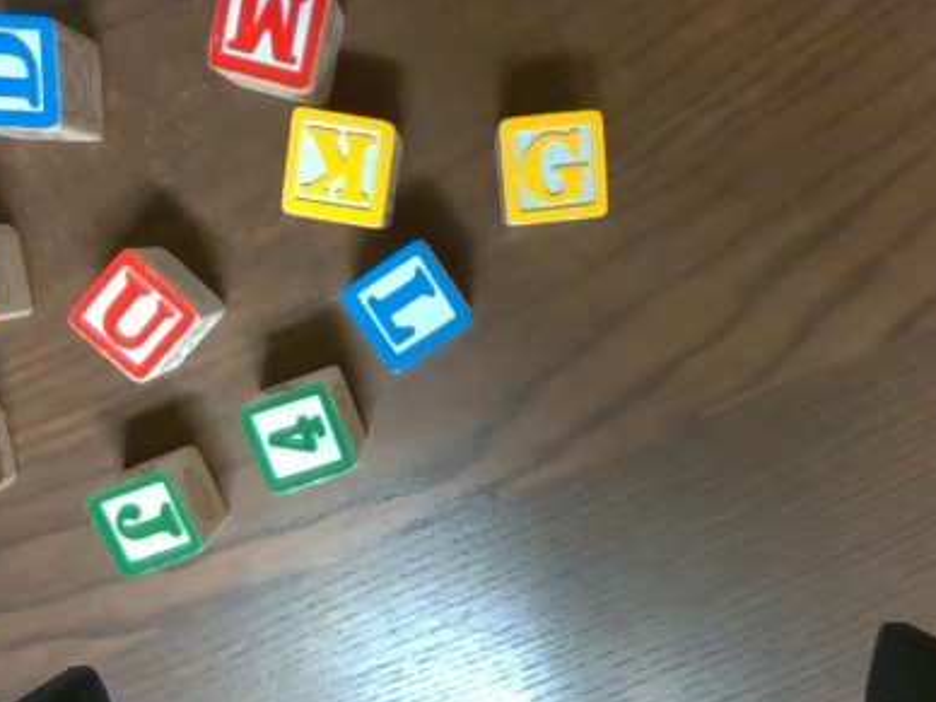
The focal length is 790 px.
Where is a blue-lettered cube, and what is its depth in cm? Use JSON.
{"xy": [408, 302], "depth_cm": 23.8}
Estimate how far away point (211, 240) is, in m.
0.263
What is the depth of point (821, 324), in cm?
27.1
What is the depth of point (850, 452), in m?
0.282
